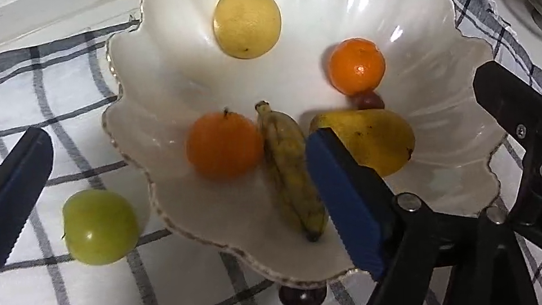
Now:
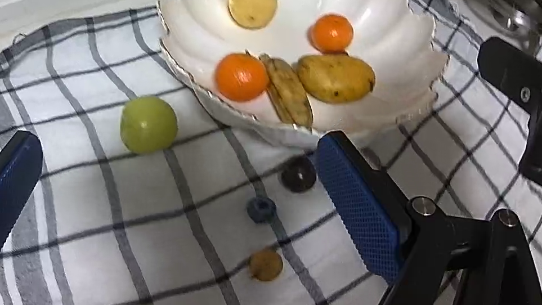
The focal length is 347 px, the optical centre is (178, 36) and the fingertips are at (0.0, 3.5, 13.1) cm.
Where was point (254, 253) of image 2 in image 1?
out of view
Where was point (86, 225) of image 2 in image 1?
out of view
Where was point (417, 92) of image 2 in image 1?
[467, 149]
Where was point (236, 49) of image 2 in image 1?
[221, 103]
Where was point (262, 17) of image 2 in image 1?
[260, 46]
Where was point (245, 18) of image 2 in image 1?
[235, 49]
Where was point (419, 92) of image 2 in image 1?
[470, 148]
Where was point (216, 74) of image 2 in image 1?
[189, 149]
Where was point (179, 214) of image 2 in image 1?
out of view
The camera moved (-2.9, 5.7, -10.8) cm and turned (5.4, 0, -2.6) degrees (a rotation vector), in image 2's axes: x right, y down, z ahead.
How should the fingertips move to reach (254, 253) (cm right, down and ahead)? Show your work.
Same point in image 1: out of view, so can't triangulate
Depth by eye ≈ 20.7 cm
Right of the camera ≈ 5.3 cm
Down from the camera ≈ 15.3 cm
From the fingertips = (right, down, depth) − fingertips = (5.3, 15.3, 20.7) − (0.0, 3.5, 13.1) = (5.3, 11.8, 7.6) cm
Between the fingers? no
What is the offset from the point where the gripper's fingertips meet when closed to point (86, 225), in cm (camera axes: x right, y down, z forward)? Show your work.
Same point in image 1: out of view, so can't triangulate
Depth by eye ≈ 23.0 cm
Right of the camera ≈ -7.0 cm
Down from the camera ≈ 14.5 cm
From the fingertips = (right, down, depth) − fingertips = (-7.0, 14.5, 23.0) − (0.0, 3.5, 13.1) = (-7.0, 11.0, 9.9) cm
Between the fingers? no
